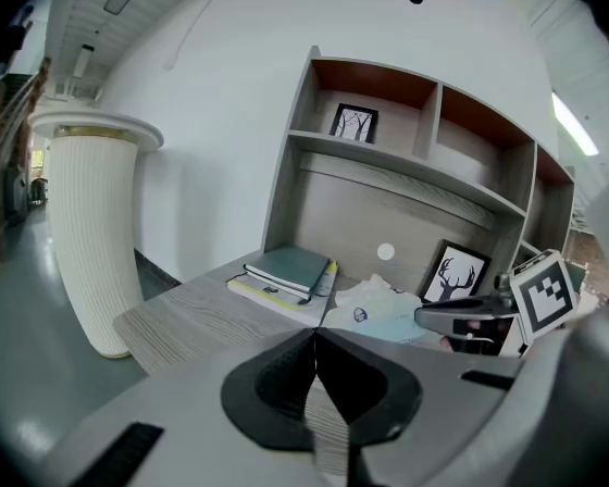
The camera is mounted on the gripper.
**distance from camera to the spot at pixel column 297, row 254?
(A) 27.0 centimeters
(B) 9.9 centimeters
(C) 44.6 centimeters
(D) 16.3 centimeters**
(C)

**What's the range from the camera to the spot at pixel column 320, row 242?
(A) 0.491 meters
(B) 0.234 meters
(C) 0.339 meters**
(A)

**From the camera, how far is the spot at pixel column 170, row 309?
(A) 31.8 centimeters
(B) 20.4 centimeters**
(B)

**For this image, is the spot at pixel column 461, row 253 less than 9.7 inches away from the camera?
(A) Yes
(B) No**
(B)

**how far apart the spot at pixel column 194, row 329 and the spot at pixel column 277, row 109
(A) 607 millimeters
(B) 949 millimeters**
(A)

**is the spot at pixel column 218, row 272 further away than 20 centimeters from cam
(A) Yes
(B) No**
(A)

